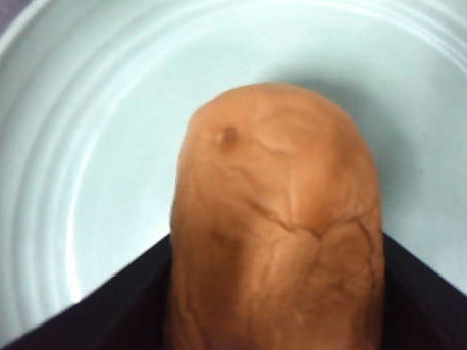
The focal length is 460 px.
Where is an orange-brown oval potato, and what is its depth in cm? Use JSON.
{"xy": [276, 293], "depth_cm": 8.3}
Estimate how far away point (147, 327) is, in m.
0.09
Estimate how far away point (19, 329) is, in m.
0.14
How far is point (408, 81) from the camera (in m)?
0.14
